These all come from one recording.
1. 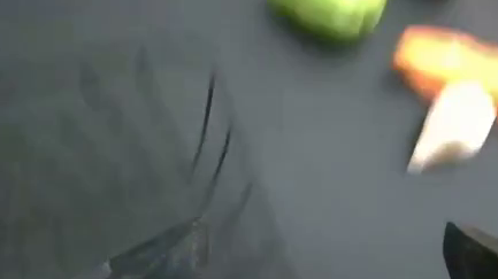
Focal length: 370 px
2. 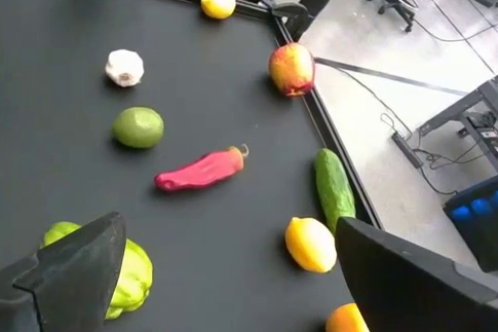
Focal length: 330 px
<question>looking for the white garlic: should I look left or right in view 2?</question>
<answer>left</answer>
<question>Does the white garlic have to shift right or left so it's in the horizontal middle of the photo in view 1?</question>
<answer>left</answer>
